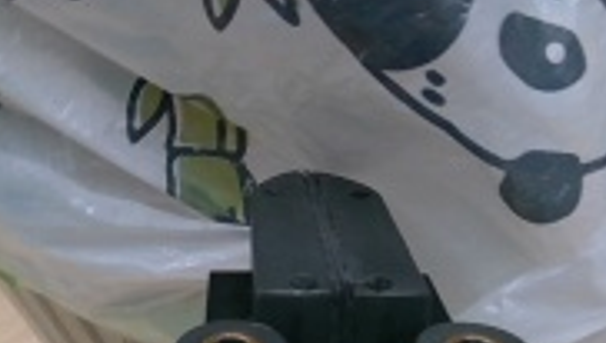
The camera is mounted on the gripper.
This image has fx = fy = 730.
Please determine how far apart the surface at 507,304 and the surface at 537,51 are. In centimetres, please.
That's roughly 4.3 cm.

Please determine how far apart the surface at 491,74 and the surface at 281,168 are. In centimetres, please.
That's roughly 4.2 cm.

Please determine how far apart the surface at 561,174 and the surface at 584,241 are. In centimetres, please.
That's roughly 1.3 cm.

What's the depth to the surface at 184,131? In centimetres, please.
It's roughly 12.6 cm from the lens.

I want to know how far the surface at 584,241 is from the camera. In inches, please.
I'd say 4.8 in.

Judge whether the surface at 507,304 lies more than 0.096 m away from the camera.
yes

